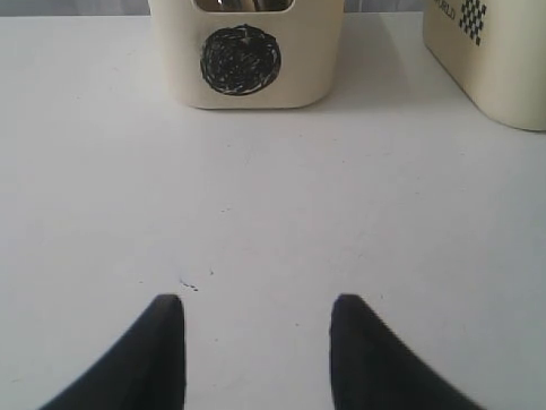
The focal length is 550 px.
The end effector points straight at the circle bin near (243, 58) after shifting 8 mm left and 9 mm up.
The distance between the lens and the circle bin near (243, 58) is 460 mm.
